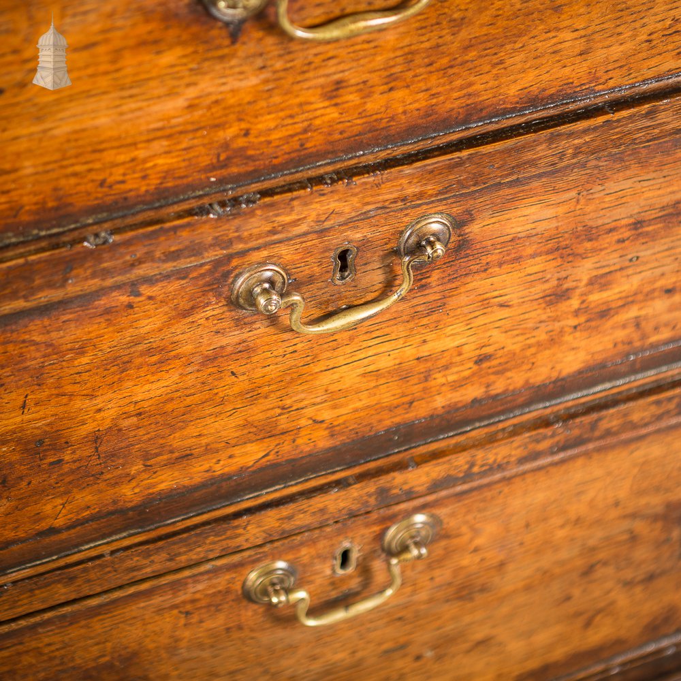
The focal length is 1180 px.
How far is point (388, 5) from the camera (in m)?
0.520
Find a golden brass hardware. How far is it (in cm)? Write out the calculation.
Pixel: (274, 280)
Edge pixels: (240, 307), (446, 246)
Size in the image = sqrt((446 - 240)**2 + (307 - 246)**2) = 215 px
Actual size ~ 10.8 cm
Distance from the camera = focal length * actual size / size in the image = 1180 * 10.8 / 215 = 59.3 cm
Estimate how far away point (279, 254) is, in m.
0.579
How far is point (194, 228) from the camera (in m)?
0.550
